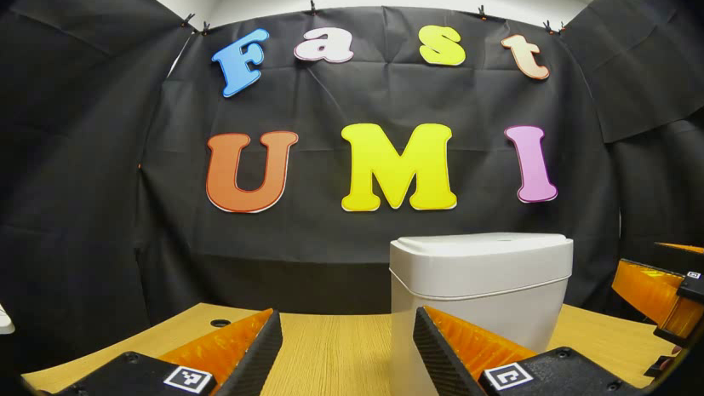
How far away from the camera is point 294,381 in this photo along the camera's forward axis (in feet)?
1.095

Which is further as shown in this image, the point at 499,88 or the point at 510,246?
the point at 499,88

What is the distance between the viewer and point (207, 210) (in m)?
0.729

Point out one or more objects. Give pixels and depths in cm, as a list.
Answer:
- wooden table (329, 390): 31.7 cm
- white bin (483, 295): 19.6 cm

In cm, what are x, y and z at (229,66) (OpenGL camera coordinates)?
(-44.7, 54.6, -81.5)

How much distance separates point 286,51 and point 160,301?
3.493ft

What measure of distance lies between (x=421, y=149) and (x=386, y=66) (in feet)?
1.171

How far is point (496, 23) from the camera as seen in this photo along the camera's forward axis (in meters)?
0.845

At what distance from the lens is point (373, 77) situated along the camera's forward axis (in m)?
0.813

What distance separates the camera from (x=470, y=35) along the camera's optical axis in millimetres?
835

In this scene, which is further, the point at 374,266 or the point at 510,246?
the point at 374,266

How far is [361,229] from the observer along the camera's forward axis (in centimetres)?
73.9

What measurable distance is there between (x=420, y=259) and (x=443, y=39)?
1005mm

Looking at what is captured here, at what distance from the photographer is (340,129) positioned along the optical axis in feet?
2.576

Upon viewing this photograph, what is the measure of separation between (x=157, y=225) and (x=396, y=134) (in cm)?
80.6

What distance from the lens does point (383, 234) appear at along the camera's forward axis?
73.7cm

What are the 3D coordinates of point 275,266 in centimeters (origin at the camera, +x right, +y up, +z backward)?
(-21.0, -21.5, -70.4)
